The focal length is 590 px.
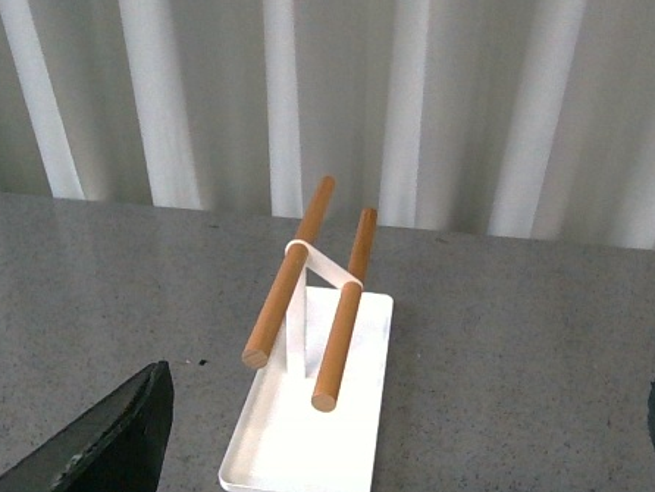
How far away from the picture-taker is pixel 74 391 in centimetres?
48.2

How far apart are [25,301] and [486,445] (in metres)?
0.458

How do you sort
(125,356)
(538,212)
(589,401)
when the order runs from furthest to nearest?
(538,212)
(125,356)
(589,401)

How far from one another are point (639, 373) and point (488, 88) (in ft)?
1.119

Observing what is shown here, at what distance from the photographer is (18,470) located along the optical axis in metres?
0.072

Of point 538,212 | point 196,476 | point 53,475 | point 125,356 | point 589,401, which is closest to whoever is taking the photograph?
point 53,475

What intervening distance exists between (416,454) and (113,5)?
57.3 centimetres

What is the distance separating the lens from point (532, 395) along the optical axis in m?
0.483

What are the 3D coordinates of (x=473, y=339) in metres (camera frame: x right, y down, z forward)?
(0.138, 0.089, 0.547)

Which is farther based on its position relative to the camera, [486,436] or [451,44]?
[451,44]

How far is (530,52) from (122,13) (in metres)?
0.439

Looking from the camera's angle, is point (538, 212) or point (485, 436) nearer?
point (485, 436)

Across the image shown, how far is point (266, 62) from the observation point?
0.652 metres

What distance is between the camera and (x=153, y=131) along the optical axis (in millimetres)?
716

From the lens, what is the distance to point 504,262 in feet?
2.222

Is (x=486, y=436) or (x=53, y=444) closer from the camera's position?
(x=53, y=444)

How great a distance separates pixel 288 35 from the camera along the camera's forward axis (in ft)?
2.045

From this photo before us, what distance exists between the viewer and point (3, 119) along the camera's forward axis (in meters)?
0.772

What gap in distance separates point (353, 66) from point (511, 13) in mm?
177

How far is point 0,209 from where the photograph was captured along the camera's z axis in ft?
2.520

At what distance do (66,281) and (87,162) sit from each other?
0.200 metres

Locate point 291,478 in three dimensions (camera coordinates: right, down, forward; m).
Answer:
(-0.025, 0.163, 0.406)

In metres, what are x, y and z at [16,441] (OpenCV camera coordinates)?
(-0.229, 0.144, 0.435)
